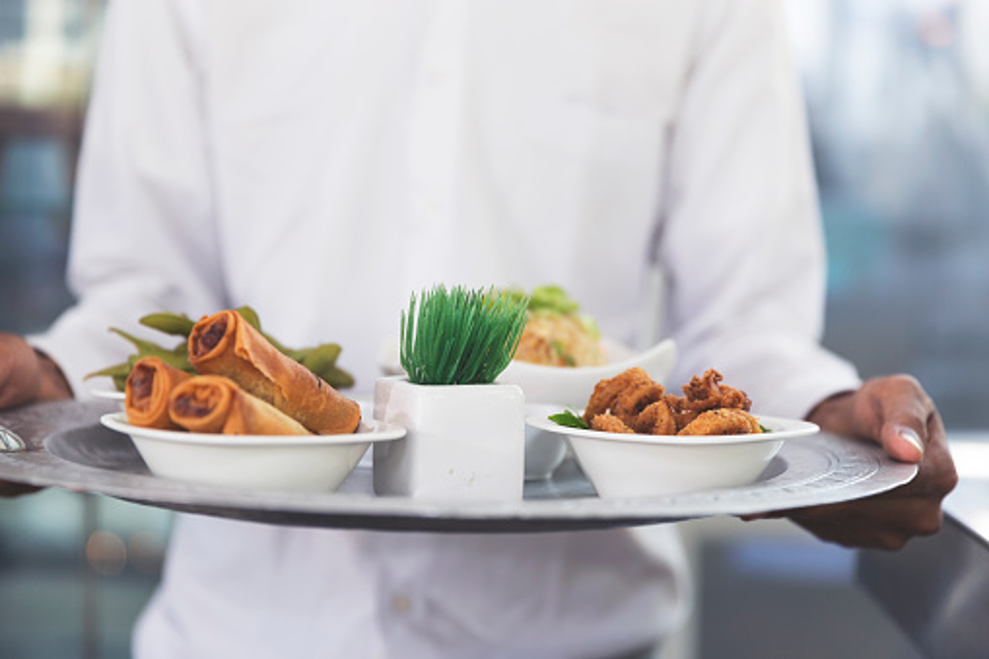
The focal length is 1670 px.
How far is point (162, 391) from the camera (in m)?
0.781
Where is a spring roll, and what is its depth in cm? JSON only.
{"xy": [269, 374], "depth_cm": 80.3}
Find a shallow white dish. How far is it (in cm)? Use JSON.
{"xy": [257, 455], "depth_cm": 76.5}
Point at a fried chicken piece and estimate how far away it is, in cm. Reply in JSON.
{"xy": [721, 422], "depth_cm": 81.4}
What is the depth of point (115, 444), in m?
0.900
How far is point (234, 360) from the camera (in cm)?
80.3
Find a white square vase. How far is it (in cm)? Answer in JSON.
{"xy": [451, 440], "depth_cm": 80.3}
